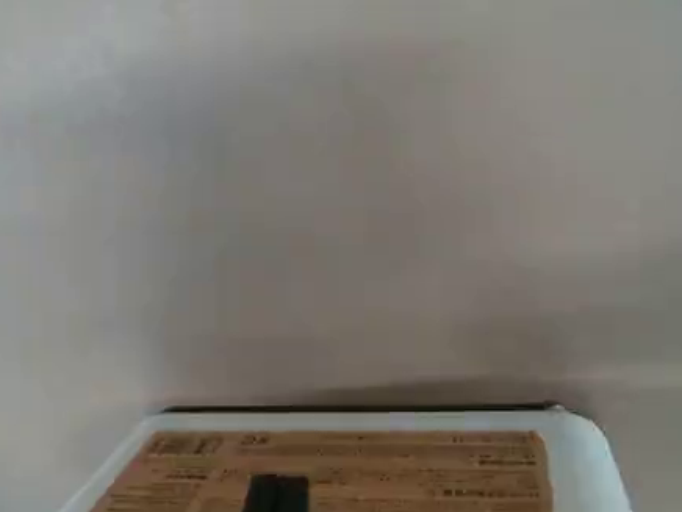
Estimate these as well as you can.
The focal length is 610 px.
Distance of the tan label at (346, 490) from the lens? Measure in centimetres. 19.7 centimetres
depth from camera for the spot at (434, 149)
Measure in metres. 0.207 metres
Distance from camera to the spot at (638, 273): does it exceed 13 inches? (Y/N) N
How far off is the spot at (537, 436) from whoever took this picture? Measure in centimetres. 21.6 centimetres
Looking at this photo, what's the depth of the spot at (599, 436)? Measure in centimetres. 22.4 centimetres
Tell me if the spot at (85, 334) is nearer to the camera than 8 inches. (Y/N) N
